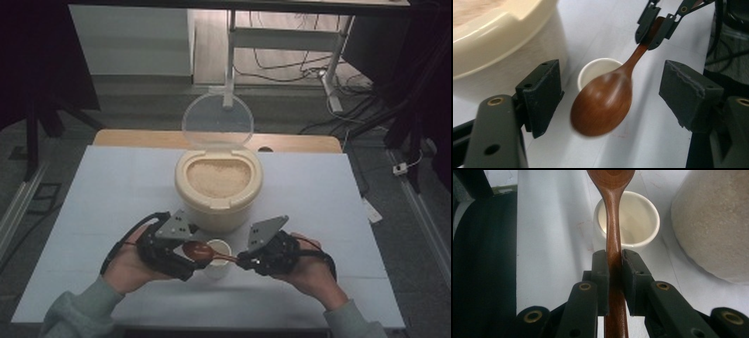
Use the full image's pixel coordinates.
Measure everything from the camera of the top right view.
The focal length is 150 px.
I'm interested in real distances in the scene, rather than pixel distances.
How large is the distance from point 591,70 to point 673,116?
0.140 meters

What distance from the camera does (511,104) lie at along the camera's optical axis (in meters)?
0.072

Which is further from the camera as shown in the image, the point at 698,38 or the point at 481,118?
the point at 698,38

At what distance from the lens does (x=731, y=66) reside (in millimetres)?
946

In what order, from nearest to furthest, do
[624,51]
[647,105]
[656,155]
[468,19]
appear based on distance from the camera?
1. [468,19]
2. [656,155]
3. [647,105]
4. [624,51]

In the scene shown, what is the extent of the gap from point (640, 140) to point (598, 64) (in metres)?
0.120

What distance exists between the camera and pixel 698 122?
0.261 ft

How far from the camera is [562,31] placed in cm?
21.1

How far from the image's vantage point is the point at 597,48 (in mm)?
280

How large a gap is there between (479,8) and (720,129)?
0.182 m

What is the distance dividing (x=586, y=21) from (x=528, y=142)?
245mm

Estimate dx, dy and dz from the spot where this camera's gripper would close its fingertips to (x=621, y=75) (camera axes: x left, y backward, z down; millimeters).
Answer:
(-13, -21, -3)

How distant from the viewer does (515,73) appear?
0.514ft

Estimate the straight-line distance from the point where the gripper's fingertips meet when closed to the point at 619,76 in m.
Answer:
0.021

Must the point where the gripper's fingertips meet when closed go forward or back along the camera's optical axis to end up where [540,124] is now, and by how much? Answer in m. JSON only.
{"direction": "back", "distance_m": 0.025}

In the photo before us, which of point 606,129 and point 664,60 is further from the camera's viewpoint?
point 664,60

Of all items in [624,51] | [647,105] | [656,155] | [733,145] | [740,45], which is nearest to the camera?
[733,145]

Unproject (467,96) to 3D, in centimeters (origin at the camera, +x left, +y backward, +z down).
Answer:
(14.3, -16.0, 1.3)

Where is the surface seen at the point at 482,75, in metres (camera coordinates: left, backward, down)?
(0.106, -0.135, -0.007)

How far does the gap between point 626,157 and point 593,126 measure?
0.109m

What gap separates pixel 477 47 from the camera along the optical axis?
106mm

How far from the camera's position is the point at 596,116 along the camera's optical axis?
0.121 m

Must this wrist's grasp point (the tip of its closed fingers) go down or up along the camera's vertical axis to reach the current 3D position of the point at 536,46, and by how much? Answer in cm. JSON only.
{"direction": "up", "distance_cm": 3.4}

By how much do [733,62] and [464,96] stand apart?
1.282 metres

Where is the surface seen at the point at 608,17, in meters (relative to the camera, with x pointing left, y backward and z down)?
(-0.015, -0.314, -0.137)

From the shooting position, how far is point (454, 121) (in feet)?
0.759
